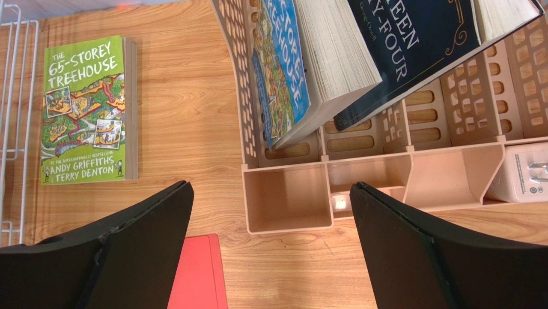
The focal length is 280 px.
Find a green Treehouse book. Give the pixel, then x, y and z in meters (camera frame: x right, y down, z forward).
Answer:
(83, 110), at (-0.256, -0.060, 0.376)

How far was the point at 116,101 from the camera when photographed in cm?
36.9

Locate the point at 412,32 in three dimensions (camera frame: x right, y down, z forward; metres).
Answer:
(0.100, -0.085, 0.192)

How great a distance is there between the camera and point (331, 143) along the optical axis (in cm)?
35.2

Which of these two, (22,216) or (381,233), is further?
(22,216)

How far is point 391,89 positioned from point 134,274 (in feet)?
0.723

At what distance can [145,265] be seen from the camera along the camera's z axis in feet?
0.317

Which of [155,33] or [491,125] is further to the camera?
[155,33]

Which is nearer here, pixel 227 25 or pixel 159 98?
pixel 227 25

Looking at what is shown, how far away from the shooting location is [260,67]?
319mm

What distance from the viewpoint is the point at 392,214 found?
0.313ft

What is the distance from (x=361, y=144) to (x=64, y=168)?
15.65 inches

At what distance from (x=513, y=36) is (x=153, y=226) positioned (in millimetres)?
428

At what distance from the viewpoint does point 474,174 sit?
0.291 meters

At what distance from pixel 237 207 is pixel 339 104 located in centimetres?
21.9

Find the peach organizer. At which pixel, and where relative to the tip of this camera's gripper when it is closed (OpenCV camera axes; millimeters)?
(373, 174), offset (126, 8, 185)

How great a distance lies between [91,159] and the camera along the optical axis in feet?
1.203

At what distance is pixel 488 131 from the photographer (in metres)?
0.263

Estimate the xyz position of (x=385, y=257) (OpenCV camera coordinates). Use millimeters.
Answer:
(43, 39, 102)
